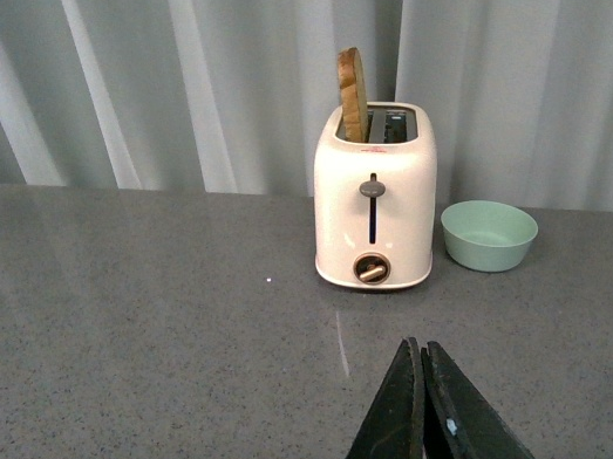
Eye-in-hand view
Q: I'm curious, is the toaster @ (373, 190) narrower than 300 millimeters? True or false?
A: true
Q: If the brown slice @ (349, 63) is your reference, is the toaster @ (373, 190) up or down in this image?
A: down
